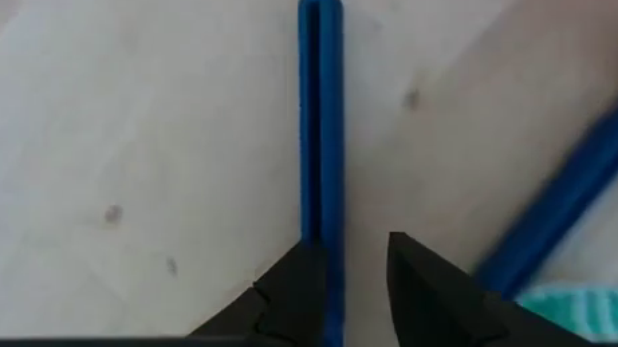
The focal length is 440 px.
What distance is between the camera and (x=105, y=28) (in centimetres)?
11.3

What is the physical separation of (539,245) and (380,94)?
5.4cm

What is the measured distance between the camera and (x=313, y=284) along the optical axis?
7.8 cm

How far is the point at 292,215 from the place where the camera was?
11.4cm

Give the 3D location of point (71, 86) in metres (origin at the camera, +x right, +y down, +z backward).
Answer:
(-0.062, -0.023, -0.113)

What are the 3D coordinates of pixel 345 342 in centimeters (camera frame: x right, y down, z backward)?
(1.0, 4.5, -11.7)

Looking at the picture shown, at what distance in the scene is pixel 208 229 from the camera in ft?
0.380

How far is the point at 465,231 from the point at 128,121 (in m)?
0.095

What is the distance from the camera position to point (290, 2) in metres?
0.113

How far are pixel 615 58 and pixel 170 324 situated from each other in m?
0.140

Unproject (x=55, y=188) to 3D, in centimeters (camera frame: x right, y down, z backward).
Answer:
(-6.7, 0.4, -11.5)

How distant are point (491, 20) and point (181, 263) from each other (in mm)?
104

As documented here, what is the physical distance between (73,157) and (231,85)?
0.046 meters

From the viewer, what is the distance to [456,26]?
0.372 ft

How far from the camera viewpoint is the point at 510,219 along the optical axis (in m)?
0.117

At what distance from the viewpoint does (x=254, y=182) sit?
11.4 cm

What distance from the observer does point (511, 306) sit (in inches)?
2.69

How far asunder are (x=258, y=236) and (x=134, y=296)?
3.7 cm
